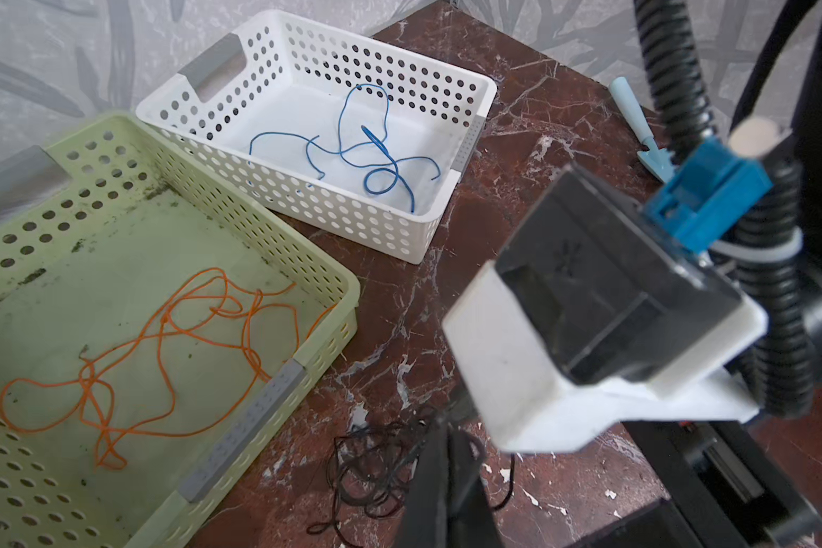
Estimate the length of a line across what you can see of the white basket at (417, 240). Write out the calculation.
Physical span: about 30.1 cm
Edges: (182, 67), (461, 174)
Span in the image = sqrt((461 - 182)^2 + (174 - 67)^2) = 299 px
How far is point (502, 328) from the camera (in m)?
0.066
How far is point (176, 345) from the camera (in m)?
0.300
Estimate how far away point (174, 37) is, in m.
0.404
